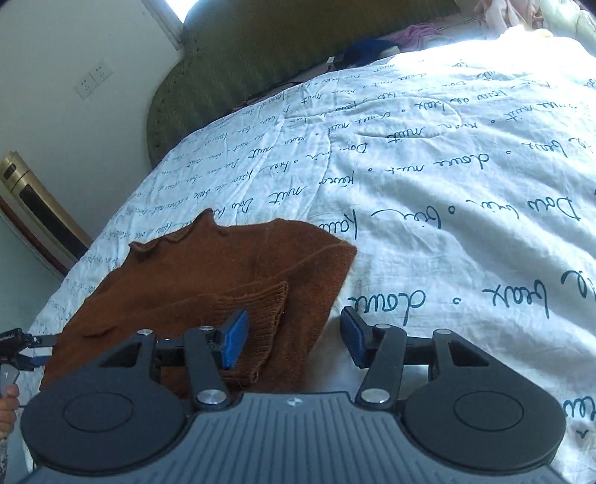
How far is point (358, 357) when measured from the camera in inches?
3.86

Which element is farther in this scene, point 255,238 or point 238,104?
point 238,104

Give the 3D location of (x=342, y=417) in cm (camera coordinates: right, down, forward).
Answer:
(1.0, 3.5, 5.0)

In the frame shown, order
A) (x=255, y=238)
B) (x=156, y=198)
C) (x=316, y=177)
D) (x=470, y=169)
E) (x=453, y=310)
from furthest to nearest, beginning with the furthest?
(x=156, y=198)
(x=316, y=177)
(x=255, y=238)
(x=470, y=169)
(x=453, y=310)

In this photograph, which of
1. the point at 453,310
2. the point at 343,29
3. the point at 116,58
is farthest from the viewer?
the point at 343,29

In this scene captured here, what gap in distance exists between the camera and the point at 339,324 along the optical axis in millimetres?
146

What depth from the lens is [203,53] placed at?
2.939ft

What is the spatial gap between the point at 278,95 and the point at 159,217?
356 mm

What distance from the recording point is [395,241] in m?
0.175

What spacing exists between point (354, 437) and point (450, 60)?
1.667 feet

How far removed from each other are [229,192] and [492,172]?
1.015 ft

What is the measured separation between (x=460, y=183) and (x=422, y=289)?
0.093 meters

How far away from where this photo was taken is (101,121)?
0.893 m

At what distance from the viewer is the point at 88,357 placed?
243 millimetres

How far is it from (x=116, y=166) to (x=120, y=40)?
0.583 m

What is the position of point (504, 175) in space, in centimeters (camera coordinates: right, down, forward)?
(15.3, -5.3, 15.5)

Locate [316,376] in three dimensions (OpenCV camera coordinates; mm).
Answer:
(12, 66, 133)

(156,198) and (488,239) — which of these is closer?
(488,239)

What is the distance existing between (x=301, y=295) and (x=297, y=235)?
74 millimetres

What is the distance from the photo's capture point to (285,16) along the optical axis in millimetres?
920

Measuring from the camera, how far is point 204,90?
38.53 inches

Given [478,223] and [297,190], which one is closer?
[478,223]

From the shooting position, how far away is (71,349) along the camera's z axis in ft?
0.956
